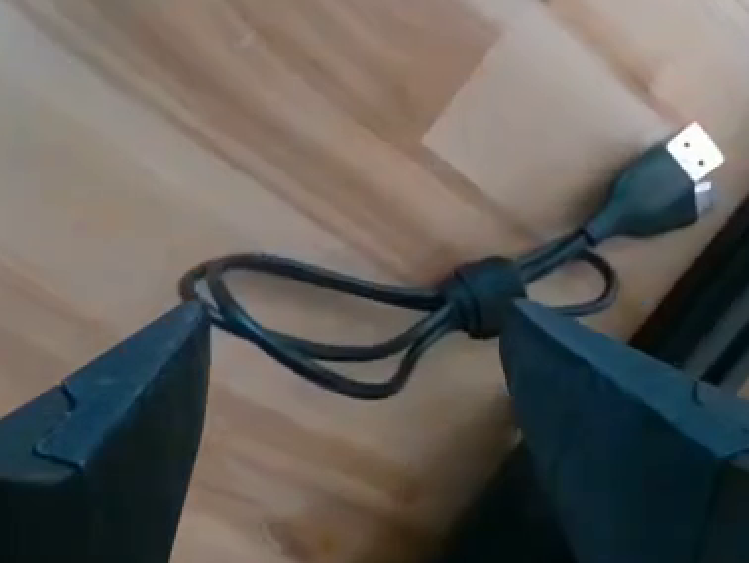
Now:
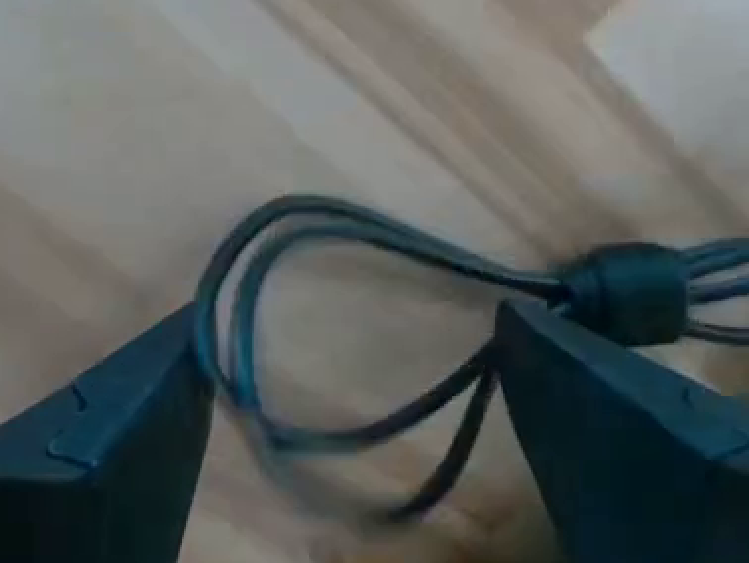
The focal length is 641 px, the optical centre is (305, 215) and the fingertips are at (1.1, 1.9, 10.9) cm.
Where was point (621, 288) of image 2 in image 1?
[483, 291]
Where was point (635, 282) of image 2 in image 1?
[492, 286]
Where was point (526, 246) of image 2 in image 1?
[401, 282]
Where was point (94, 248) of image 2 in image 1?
[86, 309]
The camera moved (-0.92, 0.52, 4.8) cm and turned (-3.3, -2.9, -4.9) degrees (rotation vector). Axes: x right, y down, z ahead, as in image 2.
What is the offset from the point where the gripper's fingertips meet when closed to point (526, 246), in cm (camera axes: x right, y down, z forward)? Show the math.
In image 1: (401, 282)
Lens distortion: small
Corrected for the turn = (401, 282) rotated by (3.3, 2.9, 4.9) degrees = (429, 255)
Shift in x = 429 - 526 = -97 px
Pixels from centre = 429 - 305 = 124 px
Depth = (focal length · move right - pixels from centre · move ahead) / shift = (641 · (-0.92) - 124 · 4.8) / (-97) = (-589.72 - 595.2) / (-97) = -1184.92 / (-97) = 12.2 cm
Right of the camera = (x - centre x) · depth / focal length = (526 - 305) · 12.2 / 641 = 4.2 cm
Down from the camera = (y - centre y) · depth / focal length = (246 - 215) · 12.2 / 641 = 0.6 cm
Offset = (right, down, depth) - fingertips = (4.2, 0.6, 12.2) - (1.1, 1.9, 10.9) = (3.1, -1.3, 1.3) cm
Between the fingers? no
